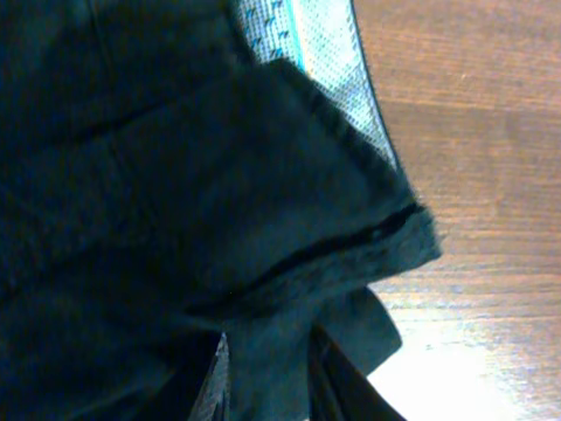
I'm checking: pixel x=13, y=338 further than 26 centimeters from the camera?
No.
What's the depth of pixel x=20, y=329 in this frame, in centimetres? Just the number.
11.7
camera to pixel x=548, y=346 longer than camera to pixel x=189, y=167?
Yes.
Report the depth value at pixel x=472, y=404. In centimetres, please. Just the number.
18.9
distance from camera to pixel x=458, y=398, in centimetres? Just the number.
18.8
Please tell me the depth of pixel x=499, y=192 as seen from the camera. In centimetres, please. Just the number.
19.2
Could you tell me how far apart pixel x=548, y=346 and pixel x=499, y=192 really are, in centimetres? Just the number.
8.6
